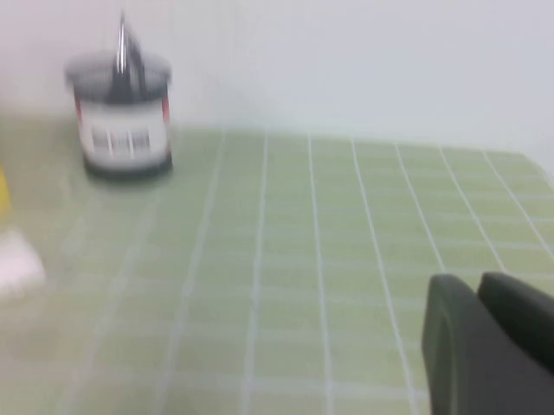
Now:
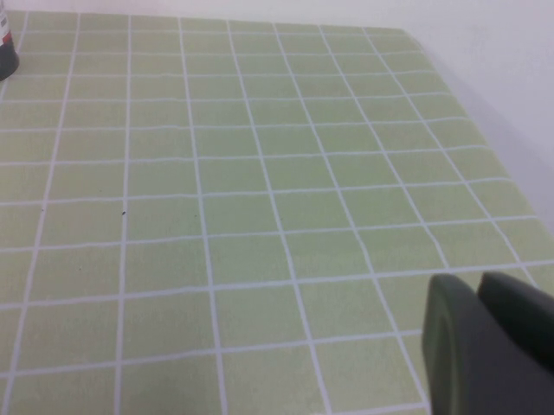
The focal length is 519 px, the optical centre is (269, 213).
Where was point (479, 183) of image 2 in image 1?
out of view
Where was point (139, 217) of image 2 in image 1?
[266, 292]
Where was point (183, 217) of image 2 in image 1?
[306, 298]
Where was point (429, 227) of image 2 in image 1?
hidden
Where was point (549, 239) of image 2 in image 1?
out of view
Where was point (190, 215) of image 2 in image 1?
[312, 298]
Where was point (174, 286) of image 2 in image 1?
[293, 364]
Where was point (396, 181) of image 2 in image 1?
hidden
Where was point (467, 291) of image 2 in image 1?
on the gripper
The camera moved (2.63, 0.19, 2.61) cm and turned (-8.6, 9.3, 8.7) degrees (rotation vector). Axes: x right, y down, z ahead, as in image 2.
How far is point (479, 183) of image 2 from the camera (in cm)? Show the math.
Same point in image 1: out of view, so can't triangulate
Depth: about 39.5 cm
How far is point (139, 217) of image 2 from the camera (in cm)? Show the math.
Same point in image 1: (266, 292)
Lens distortion: small
With the camera's turn undone = (266, 292) rotated by (8.6, -9.3, -8.7) degrees = (188, 220)
Shift in x = 188 - 139 = 49 px
Pixels from centre = 188 - 269 = -81 px
Depth = (focal length * move right - pixels from centre * move ahead) / shift = (519 * 2.63 - (-81) * 2.61) / 49 = (1364.97 - (-211.41)) / 49 = 1576.38 / 49 = 32.2 cm
